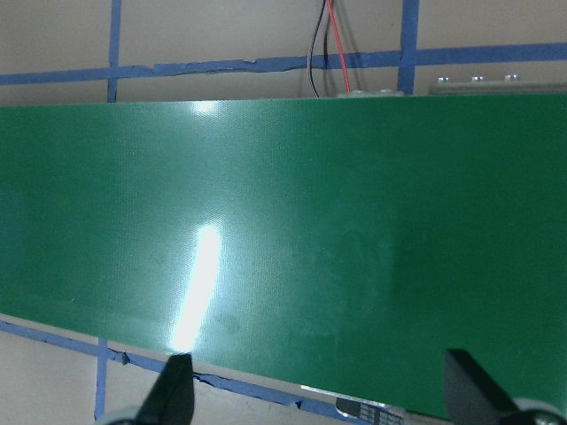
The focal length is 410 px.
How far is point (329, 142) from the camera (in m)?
0.207
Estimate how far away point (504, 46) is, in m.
0.236
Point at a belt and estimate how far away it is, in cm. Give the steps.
Position in the image: (198, 282)
Edge pixels: (283, 100), (283, 380)
Size in pixels = 380 - 100 = 280 px
Physical size ≈ 14.7 cm
Distance from the camera = focal length · physical size / size in pixels = 410 · 14.7 / 280 = 21.5 cm
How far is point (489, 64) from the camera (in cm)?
23.9
